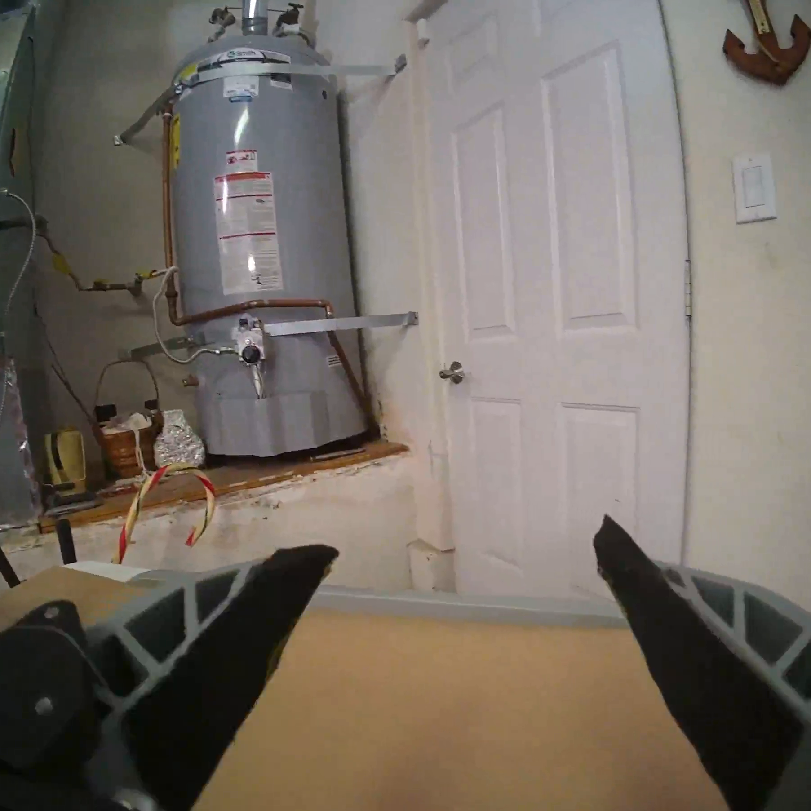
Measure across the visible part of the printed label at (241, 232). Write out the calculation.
True size ≈ 18.7 cm
Edge pixels: (217, 235), (276, 229)
Apparent size = √((276 − 217)² + (235 − 229)²) = 59 px
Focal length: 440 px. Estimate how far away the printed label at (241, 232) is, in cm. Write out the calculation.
Distance = focal length × true size ÷ apparent size = 440 × 18.7 ÷ 59 = 139.5 cm
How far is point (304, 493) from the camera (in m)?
1.343
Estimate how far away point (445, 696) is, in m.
0.222
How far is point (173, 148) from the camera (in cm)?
127.7
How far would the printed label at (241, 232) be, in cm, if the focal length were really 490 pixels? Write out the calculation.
Distance = focal length × true size ÷ apparent size = 490 × 18.7 ÷ 59 = 155.3 cm
